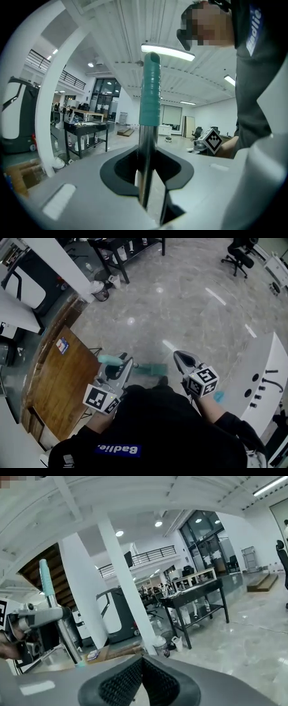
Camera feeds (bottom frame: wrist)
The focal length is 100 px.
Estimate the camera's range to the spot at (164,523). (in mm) Approximately 6514 mm
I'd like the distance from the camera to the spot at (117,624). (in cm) Approximately 181 cm
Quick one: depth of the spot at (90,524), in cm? Approximately 164 cm
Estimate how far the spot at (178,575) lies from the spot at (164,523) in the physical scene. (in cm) Approximately 399 cm
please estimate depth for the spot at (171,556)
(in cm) Approximately 772 cm
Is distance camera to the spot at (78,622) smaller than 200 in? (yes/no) Yes
